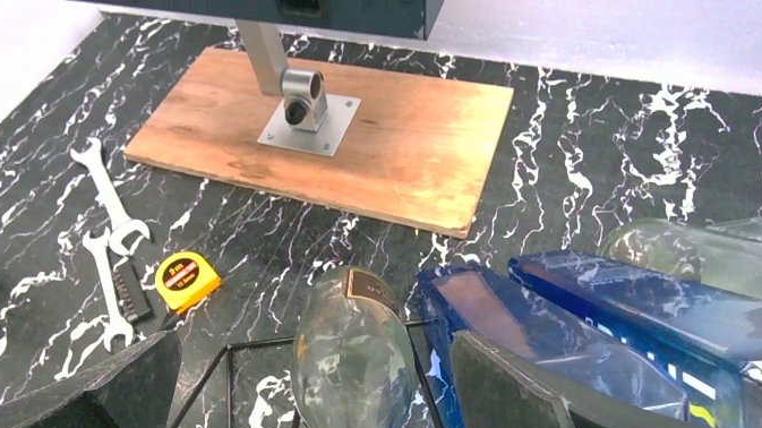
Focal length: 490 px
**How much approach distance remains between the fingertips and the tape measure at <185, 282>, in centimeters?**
23.3 cm

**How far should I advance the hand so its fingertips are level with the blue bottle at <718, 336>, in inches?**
0.8 in

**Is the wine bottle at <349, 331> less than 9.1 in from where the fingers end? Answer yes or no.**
yes

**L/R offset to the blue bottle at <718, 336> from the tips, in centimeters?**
16.4 cm to the right

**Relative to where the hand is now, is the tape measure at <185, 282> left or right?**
left

